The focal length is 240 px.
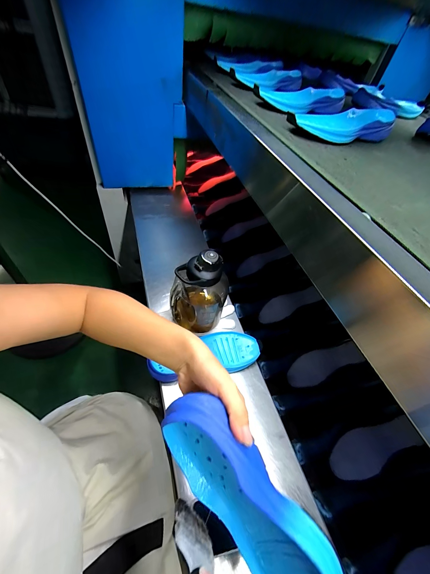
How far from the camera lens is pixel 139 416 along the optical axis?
0.49 meters

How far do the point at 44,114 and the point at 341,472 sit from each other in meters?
2.15

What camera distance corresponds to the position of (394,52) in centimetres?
90.3

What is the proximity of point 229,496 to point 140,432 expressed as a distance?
262 millimetres

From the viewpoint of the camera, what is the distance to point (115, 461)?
0.36 metres

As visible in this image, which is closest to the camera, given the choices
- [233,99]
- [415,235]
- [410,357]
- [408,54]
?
[415,235]

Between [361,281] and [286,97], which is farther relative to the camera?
[286,97]

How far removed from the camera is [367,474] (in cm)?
48.1

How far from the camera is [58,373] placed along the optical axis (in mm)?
1128

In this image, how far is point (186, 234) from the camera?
927 millimetres

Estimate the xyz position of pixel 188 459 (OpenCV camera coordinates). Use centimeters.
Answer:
(-2.9, 18.6, 25.3)

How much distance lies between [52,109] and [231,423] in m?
1.91

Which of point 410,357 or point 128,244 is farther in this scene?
point 128,244

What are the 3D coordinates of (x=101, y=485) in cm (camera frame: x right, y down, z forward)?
(-15.3, 26.8, 31.8)

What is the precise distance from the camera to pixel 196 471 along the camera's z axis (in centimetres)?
25.0

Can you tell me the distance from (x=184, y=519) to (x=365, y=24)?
5.003 feet

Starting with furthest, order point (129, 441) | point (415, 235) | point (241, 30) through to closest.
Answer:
point (241, 30), point (129, 441), point (415, 235)

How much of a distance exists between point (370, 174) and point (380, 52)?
966 mm

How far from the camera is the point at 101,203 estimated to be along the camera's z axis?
3.062 ft

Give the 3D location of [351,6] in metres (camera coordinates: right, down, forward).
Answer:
(0.507, -1.039, 0.870)

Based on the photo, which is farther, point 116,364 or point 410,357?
point 116,364

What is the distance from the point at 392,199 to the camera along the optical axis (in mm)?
346

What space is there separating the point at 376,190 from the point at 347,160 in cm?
10.9
